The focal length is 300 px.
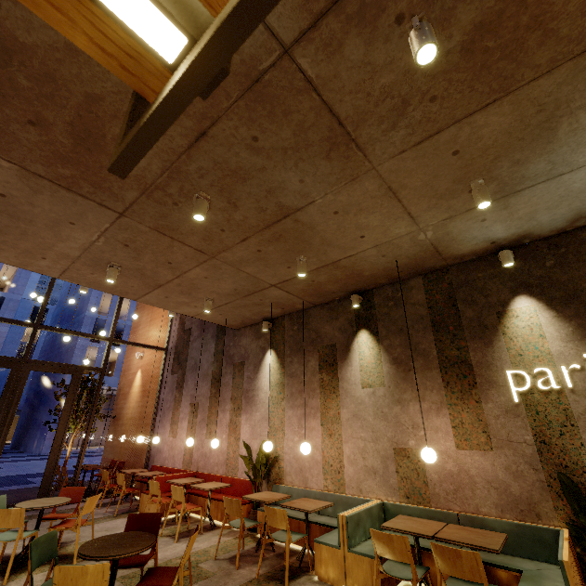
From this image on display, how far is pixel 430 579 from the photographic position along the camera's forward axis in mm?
3339

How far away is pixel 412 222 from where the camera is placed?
4262 millimetres

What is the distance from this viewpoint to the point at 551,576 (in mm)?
3224

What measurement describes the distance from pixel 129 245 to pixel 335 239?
3.30 m

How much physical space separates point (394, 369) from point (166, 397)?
8.22 meters

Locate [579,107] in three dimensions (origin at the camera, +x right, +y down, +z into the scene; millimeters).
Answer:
(2626, -1698, 2726)

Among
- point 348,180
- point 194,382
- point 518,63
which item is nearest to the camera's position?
point 518,63

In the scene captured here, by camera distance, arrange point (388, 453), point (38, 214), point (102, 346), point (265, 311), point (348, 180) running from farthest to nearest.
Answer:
1. point (102, 346)
2. point (265, 311)
3. point (388, 453)
4. point (38, 214)
5. point (348, 180)

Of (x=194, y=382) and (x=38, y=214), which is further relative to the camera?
(x=194, y=382)

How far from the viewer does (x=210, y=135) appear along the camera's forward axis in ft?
9.74

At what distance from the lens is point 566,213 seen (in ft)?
13.4

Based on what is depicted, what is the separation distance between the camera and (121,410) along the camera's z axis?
1234 cm

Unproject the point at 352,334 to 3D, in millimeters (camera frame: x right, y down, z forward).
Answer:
(1268, 893, 6332)

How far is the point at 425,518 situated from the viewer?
444 cm

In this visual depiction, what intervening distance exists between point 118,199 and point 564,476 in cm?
644

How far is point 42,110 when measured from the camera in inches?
108

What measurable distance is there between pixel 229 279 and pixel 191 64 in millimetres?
5622

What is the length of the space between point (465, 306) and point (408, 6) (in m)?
4.32

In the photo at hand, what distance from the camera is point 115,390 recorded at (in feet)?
107

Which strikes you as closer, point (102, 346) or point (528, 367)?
point (528, 367)

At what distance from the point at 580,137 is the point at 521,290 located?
2.32 metres

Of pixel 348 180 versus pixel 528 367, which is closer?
pixel 348 180

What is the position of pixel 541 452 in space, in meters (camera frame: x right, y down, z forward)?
(3.29, 2.11, 3.93)
